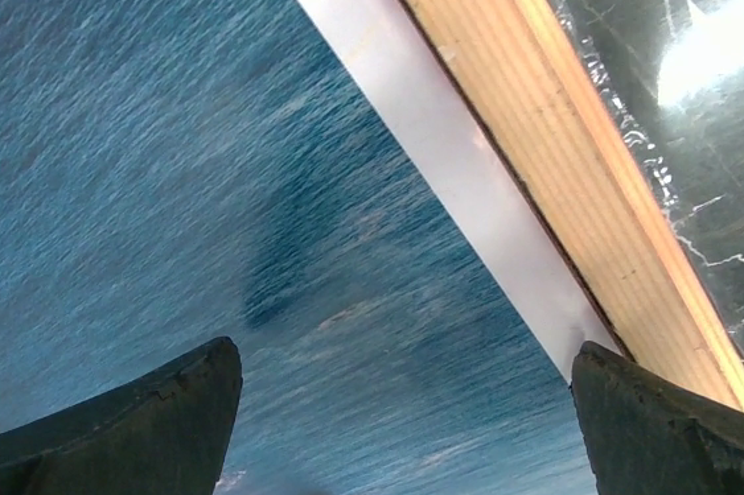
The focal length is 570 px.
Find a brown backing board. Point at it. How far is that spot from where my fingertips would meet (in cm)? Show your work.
Where the fingertips would meet: at (404, 350), depth ≈ 14.9 cm
Brown backing board: at (476, 5), depth ≈ 10.7 cm
Ahead = object depth - fingertip depth = 10.7 - 14.9 = -4.2 cm
Right of the fingertips ≈ 1.4 cm
Down from the fingertips ≈ -7.0 cm
Straight-line distance = sqrt(ahead^2 + right^2 + down^2) = sqrt((-4.2)^2 + 1.4^2 + (-7.0)^2) = 8.3 cm
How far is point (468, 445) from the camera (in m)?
0.172
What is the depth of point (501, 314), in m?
0.147
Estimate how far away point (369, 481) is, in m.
0.185
